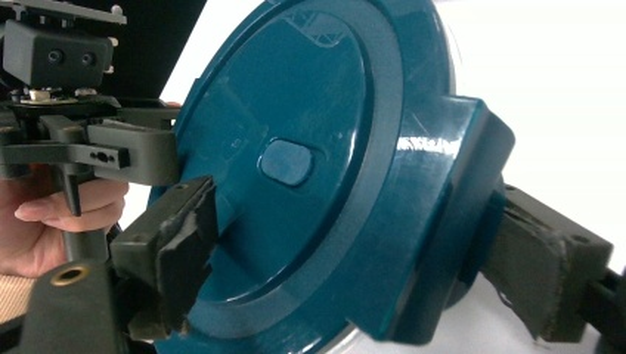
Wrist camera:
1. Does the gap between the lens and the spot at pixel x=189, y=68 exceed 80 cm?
no
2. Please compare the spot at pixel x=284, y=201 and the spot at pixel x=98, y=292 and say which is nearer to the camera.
the spot at pixel x=98, y=292
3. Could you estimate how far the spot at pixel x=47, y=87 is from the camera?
19.0 cm
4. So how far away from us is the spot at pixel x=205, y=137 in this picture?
14.8 cm
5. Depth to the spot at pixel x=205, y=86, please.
16.4 cm
